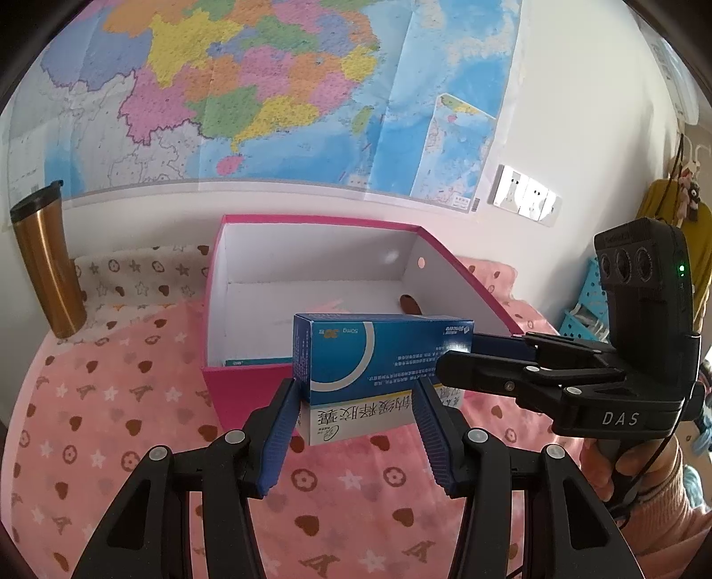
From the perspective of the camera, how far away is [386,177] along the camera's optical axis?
0.370 m

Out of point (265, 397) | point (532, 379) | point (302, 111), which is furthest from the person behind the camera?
point (302, 111)

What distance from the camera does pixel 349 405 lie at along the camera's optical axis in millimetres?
118

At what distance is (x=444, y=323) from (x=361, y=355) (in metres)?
0.054

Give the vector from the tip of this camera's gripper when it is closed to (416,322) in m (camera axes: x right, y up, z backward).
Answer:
(0.030, 0.030, -0.003)

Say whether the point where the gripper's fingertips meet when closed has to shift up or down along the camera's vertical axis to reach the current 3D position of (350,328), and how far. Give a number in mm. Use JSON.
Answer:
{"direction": "up", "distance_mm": 28}

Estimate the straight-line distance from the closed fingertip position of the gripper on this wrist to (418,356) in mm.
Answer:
34

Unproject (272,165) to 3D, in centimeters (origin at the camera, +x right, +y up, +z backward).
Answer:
(-11.2, 19.5, -31.4)

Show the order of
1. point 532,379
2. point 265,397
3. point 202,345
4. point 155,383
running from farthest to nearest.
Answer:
point 155,383, point 265,397, point 202,345, point 532,379

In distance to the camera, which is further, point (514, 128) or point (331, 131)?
point (514, 128)

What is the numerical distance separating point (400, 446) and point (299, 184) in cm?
34.4

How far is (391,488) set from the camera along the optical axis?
0.200 m

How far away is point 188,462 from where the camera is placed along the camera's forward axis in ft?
0.206

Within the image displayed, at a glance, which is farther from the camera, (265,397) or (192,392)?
(192,392)

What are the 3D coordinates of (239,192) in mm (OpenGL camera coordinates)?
(-160, 164, -322)

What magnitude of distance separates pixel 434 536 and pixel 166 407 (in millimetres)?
266

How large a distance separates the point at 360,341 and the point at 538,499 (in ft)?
0.305

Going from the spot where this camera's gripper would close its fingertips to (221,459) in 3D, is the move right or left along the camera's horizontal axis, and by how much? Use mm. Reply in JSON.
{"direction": "left", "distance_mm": 39}

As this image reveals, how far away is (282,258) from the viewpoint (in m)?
0.366

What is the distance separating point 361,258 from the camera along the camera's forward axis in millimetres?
409

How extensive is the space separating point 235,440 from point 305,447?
0.164m

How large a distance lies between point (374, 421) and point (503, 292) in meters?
0.549

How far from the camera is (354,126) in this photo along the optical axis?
0.309 metres

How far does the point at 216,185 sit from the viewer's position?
1.001 ft

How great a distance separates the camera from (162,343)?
0.851 feet

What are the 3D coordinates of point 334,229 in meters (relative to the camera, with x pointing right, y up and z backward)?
(-0.030, 0.115, -0.363)
